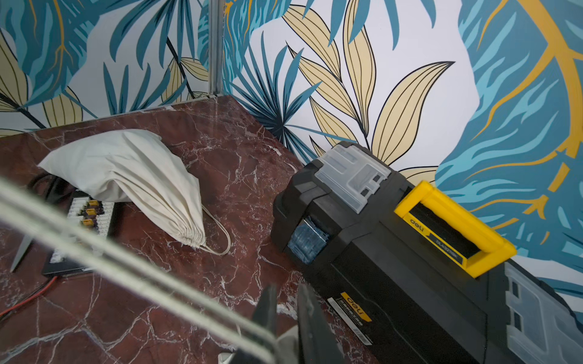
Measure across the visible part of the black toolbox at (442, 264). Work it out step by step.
True size ≈ 22.0 cm
Opposite edges: (366, 336), (485, 225)
Size in pixels = √((485 - 366)² + (336 - 225)²) = 163 px
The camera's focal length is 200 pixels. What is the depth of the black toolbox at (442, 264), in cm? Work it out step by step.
Distance from the camera = focal length · true size / size in pixels = 200 · 22.0 / 163 = 27.0 cm
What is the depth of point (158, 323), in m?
0.29
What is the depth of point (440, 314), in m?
0.23
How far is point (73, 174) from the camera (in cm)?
30.6
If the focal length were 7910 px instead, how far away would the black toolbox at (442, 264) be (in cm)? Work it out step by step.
Distance from the camera = focal length · true size / size in pixels = 7910 · 22.0 / 163 = 1067.6 cm
